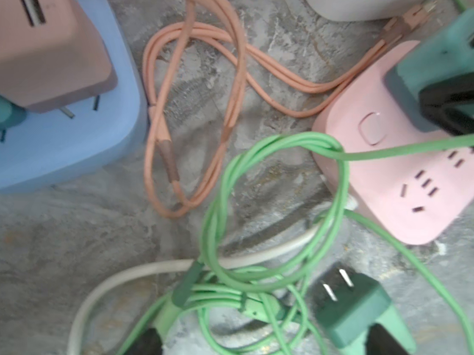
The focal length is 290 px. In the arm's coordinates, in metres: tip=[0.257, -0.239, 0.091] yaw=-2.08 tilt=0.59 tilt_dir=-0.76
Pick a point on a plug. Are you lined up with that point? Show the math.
Plug: at (357, 307)
Spot straight below the gripper: (240, 284)
Error right in the image ≈ 0.065 m
Error up in the image ≈ -0.011 m
Image right, in the arm's axes = (cos(yaw), sin(yaw)) = (cos(-2.08), sin(-2.08)) = (-0.487, -0.873)
Image up, in the arm's axes = (-sin(yaw), cos(yaw)) = (0.873, -0.487)
Move = error right × image right + error up × image up = 0.065 × (-0.487, -0.873) + (-0.011) × (0.873, -0.487) = (-0.041, -0.051) m
Goal = tip + move = (0.257, -0.239) + (-0.041, -0.051) = (0.216, -0.290) m
Distance to move = √((-0.041)² + (-0.051)²) = 0.065 m
Lined up (within 0.02 m)? 0.065 ≥ 0.02, so no
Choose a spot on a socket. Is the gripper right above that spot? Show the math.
Socket: at (414, 191)
Spot straight below the gripper: (240, 284)
Error right in the image ≈ 0.098 m
Error up in the image ≈ 0.050 m
Image right, in the arm's axes = (cos(yaw), sin(yaw)) = (cos(-2.08), sin(-2.08)) = (-0.487, -0.873)
Image up, in the arm's axes = (-sin(yaw), cos(yaw)) = (0.873, -0.487)
Move = error right × image right + error up × image up = 0.098 × (-0.487, -0.873) + 0.050 × (0.873, -0.487) = (-0.004, -0.110) m
Goal = tip + move = (0.257, -0.239) + (-0.004, -0.110) = (0.253, -0.349) m
Distance to move = √((-0.004)² + (-0.110)²) = 0.110 m
Lined up (within 0.02 m)? 0.110 ≥ 0.02, so no
